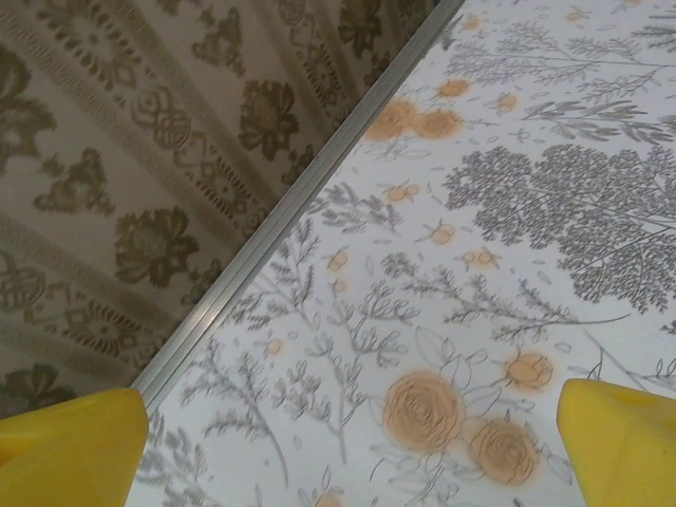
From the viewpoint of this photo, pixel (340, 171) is 31 cm away.
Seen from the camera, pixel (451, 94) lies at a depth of 32 cm.
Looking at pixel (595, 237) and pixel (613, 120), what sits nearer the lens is pixel (595, 237).
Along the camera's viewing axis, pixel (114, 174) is 27 cm out.
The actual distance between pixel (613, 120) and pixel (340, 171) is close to 18 cm.
